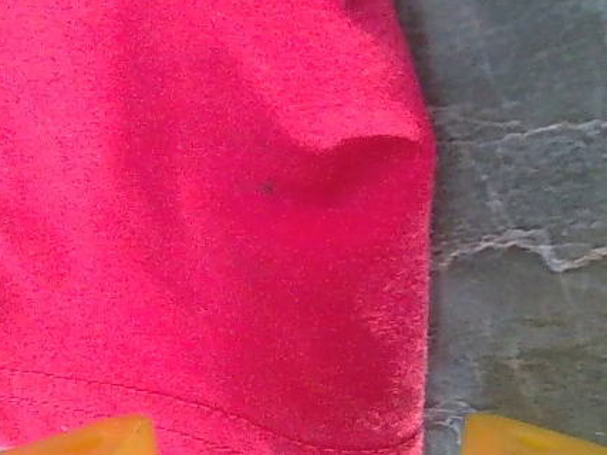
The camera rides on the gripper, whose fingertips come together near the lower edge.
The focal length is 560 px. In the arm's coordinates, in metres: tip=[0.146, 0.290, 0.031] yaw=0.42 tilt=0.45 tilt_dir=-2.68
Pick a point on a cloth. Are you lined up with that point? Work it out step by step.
Cloth: at (144, 114)
Where the gripper would land: (314, 429)
Gap right in the image ≈ -0.033 m
Gap up in the image ≈ 0.050 m
Image right, in the arm's axes = (cos(yaw), sin(yaw)) = (cos(0.42), sin(0.42)) = (0.913, 0.408)
Image up, in the arm's axes = (-sin(yaw), cos(yaw)) = (-0.408, 0.913)
Move = gap right * image right + gap up * image up = -0.033 * (0.913, 0.408) + 0.050 * (-0.408, 0.913) = (-0.051, 0.032) m
Target = tip + move = (0.146, 0.290) + (-0.051, 0.032) = (0.095, 0.322) m
Distance to move = sqrt((-0.051)^2 + 0.032^2) = 0.060 m
Lined up (within 0.02 m)? 0.060 >= 0.02, so no
